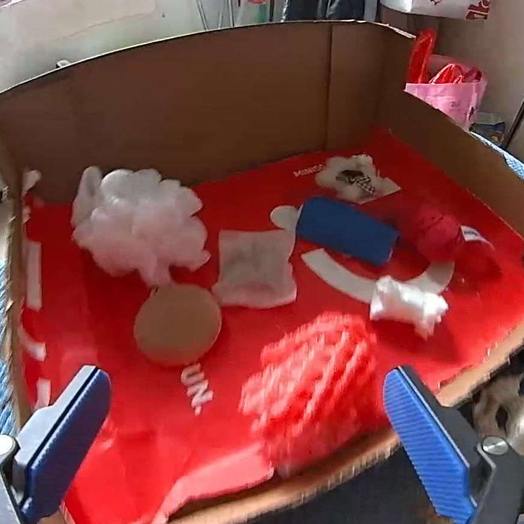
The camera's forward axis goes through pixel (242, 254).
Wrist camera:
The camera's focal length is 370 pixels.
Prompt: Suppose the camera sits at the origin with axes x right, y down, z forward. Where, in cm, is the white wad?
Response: 10.0, 2.1, 21.3

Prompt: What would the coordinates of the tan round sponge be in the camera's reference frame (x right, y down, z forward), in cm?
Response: -4.3, 3.5, 22.3

